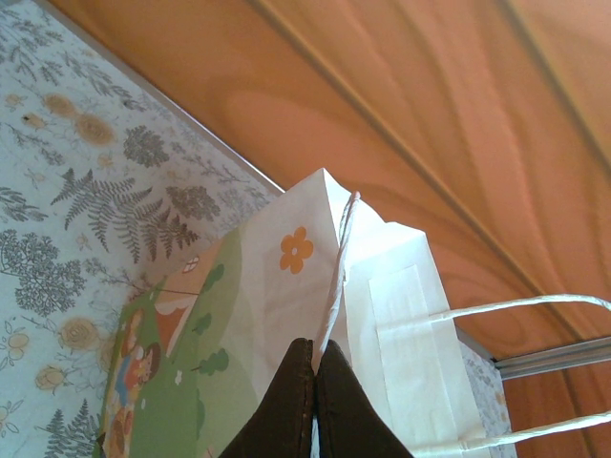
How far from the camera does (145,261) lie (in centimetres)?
39.6

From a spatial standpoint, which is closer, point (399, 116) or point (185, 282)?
point (185, 282)

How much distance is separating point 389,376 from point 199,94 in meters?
0.470

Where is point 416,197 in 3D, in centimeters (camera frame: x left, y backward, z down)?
(-18.5, -62.3, -5.2)

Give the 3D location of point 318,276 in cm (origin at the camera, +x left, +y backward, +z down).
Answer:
(-0.6, -17.2, 2.2)

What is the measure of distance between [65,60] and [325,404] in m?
0.520

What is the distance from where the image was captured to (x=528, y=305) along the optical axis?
773 millimetres

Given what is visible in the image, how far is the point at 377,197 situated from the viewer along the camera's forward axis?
2.089 ft

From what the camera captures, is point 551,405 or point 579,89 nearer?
point 579,89

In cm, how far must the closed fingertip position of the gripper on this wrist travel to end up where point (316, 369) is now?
1.9

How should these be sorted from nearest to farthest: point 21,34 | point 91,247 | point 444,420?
point 444,420
point 91,247
point 21,34

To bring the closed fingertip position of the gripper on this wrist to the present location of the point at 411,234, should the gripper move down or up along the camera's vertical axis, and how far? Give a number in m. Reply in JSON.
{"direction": "up", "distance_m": 0.029}

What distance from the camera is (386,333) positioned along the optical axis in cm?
25.8

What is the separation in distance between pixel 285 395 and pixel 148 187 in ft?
1.388

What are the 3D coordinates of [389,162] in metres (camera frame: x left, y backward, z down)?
(-0.131, -0.583, -0.103)

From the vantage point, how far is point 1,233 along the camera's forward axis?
316 mm

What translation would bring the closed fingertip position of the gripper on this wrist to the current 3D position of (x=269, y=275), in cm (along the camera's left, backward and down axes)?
(2.1, -10.5, -0.8)

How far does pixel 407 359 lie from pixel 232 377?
11.8 cm

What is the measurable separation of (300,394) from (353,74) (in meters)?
0.492

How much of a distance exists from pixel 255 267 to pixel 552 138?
19.68 inches

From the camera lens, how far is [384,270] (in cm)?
26.7

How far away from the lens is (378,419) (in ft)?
0.190

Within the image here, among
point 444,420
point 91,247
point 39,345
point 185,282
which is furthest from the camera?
point 91,247

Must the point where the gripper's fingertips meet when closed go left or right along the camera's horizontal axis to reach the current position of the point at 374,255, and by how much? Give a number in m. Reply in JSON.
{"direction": "right", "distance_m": 0.046}

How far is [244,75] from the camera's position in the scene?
515 mm

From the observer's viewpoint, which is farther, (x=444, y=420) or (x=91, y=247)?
(x=91, y=247)

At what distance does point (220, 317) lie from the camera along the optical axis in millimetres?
221
